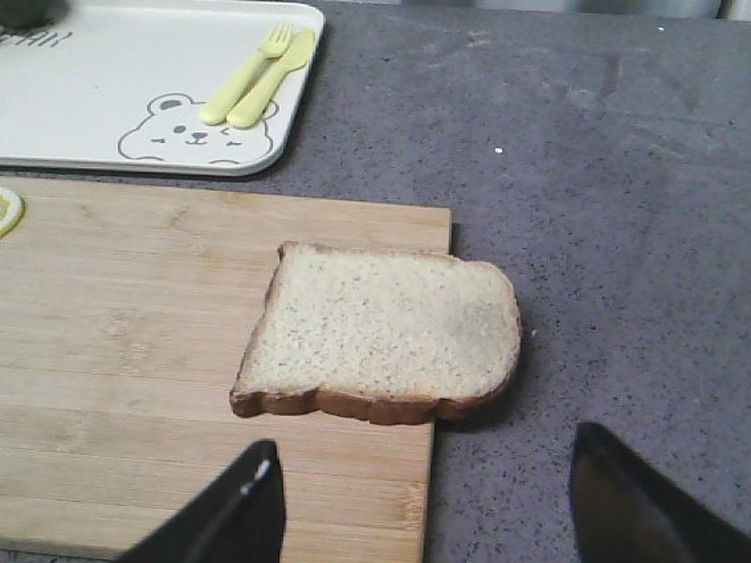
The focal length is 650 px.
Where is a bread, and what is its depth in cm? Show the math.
Pixel: (378, 337)
Edge pixels: (255, 329), (520, 342)
Span in the image = sqrt((520 - 255)**2 + (342 - 329)**2) = 265 px
Real span ~ 13.5 cm
Depth = focal length * real span / span in the image = 650 * 13.5 / 265 = 33.1 cm
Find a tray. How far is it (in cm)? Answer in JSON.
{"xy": [110, 85], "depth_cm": 54.8}
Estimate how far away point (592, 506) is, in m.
0.102
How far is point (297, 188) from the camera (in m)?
0.465
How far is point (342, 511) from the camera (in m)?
0.286
